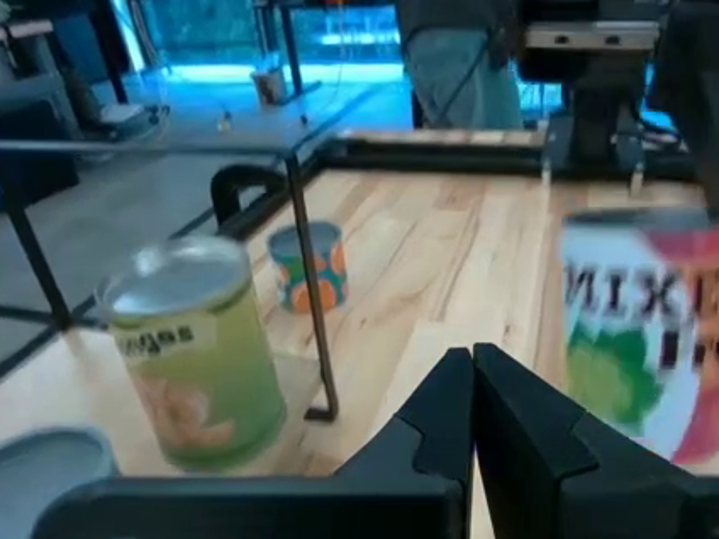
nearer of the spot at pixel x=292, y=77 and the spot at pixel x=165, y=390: the spot at pixel x=165, y=390
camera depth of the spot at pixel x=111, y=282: 25.5 cm
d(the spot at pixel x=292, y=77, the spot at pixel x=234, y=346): 498.6 cm
